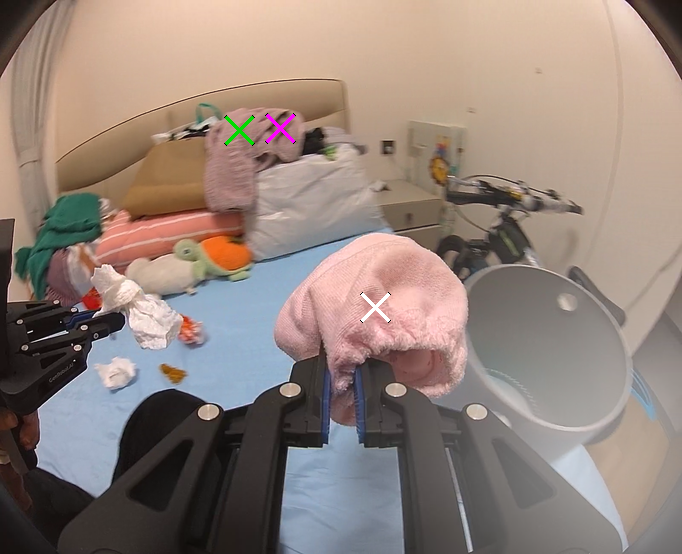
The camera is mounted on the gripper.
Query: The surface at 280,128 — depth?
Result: 72.1 centimeters
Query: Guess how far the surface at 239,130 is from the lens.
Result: 69.9 centimeters
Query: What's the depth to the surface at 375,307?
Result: 10.1 centimeters
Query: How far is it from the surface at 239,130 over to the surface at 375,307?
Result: 83.2 centimeters
